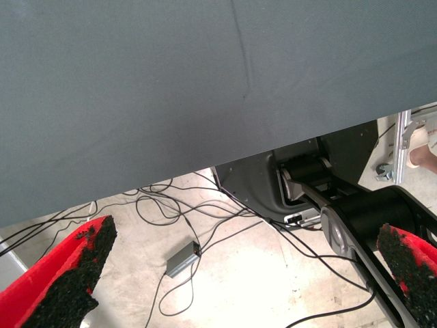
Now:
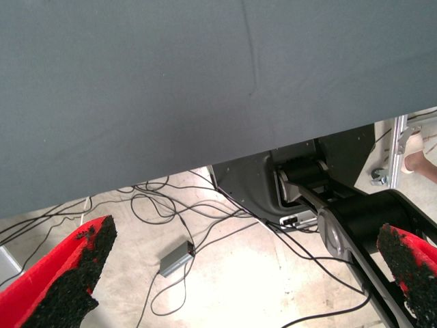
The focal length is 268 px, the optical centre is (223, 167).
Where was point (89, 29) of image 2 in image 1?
[83, 39]
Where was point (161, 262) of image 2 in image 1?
[167, 263]
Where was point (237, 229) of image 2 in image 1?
[242, 228]
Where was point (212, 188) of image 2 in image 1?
[216, 189]
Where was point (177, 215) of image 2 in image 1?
[182, 216]
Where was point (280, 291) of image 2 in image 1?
[288, 289]
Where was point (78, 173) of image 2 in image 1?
[78, 179]
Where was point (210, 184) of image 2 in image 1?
[214, 185]
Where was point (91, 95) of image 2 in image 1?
[87, 103]
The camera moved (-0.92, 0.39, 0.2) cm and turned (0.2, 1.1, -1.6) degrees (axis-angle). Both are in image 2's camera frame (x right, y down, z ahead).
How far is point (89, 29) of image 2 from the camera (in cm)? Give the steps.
In image 1: (83, 39)
Lens distortion: small
Without the rotation = (83, 39) rotated by (-0.2, -1.1, 1.6) degrees = (80, 35)
Disparity in x = 80 - 89 = -9 px, too small to triangulate
Estimated depth: about 22.6 cm
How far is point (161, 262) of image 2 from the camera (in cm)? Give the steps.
In image 1: (167, 263)
Lens distortion: small
Without the rotation = (167, 263) rotated by (-0.2, -1.1, 1.6) degrees = (159, 263)
Disparity in x = 159 - 161 = -2 px, too small to triangulate
Estimated depth: about 134.1 cm
